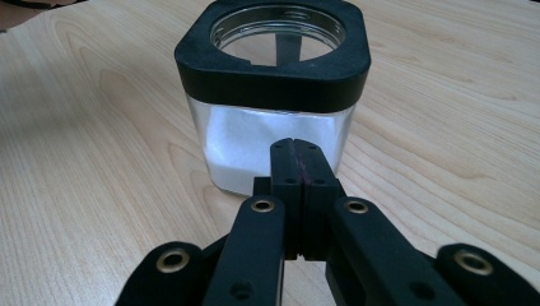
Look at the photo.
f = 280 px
Input: Is the surface at column 392, row 82 less than 36 cm away from where the picture was taken? (Y/N)
Output: Y
Input: Estimate the distance that separates the surface at column 135, row 22 and the surface at column 390, row 149.
Output: 31.3 cm
Input: If I'm looking through this camera, how far away is the surface at column 135, row 22?
Output: 32.1 cm
